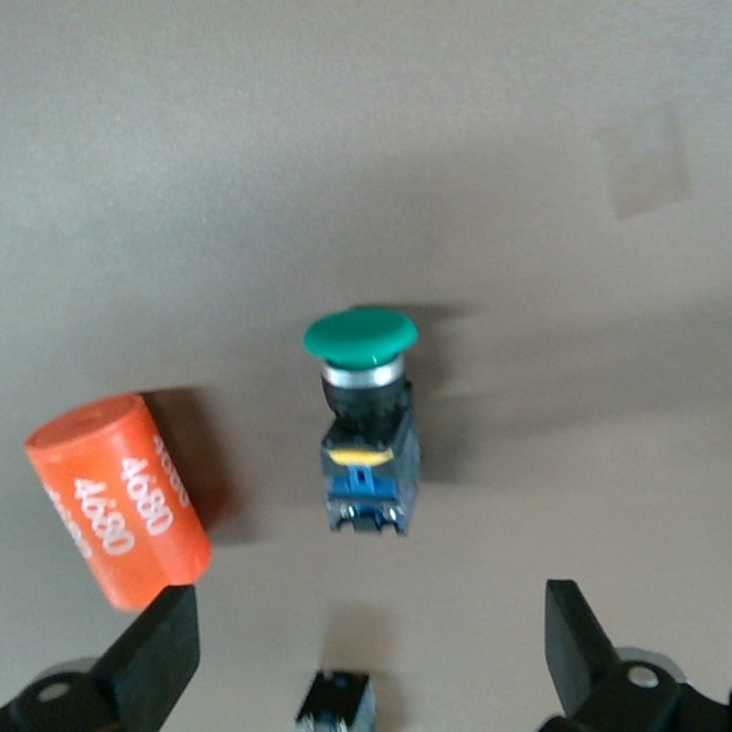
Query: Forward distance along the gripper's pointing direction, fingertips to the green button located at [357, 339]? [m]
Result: 0.036 m
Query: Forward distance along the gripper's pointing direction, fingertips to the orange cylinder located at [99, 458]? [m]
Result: 0.063 m
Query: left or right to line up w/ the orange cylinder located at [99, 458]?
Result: left
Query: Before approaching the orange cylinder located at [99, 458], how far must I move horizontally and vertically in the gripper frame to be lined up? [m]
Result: left by 0.109 m, up by 0.024 m
